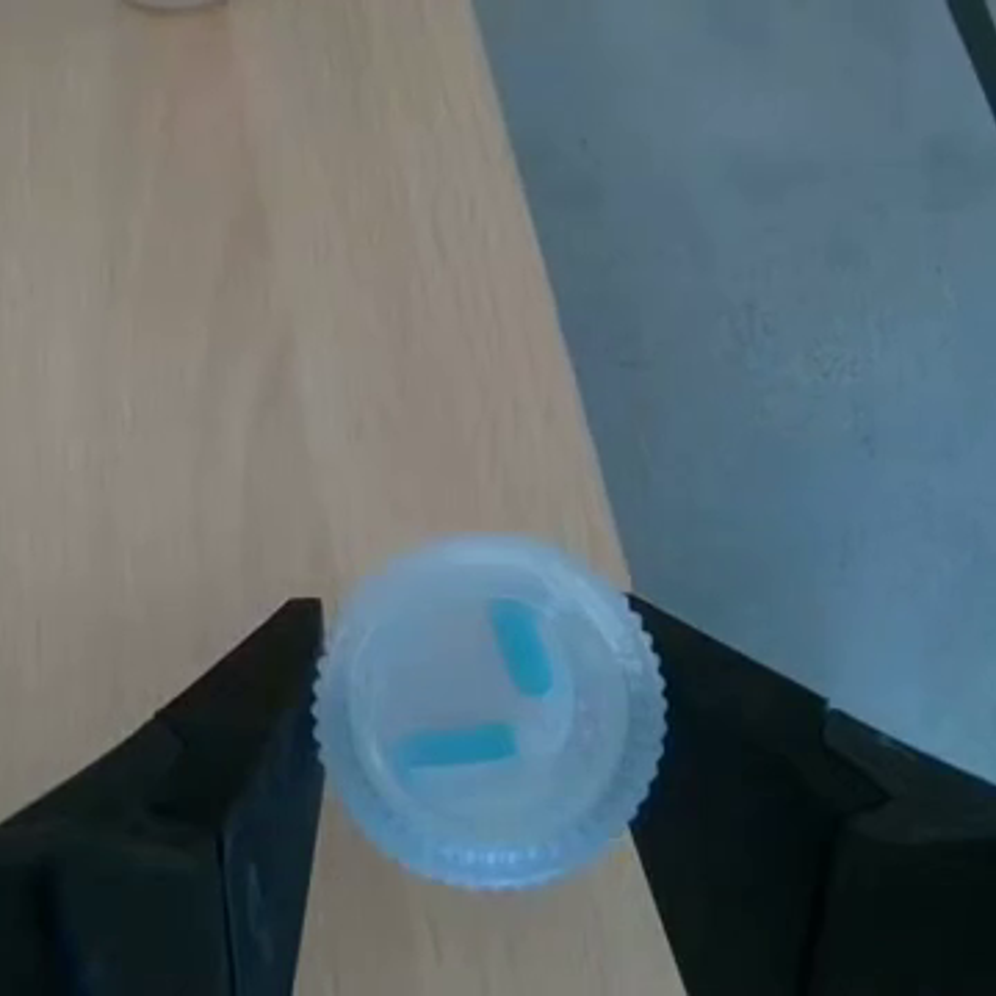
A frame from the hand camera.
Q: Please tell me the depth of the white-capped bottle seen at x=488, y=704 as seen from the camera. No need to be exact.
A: I'd say 8 cm.
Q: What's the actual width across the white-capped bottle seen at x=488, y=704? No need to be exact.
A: Maybe 3 cm.
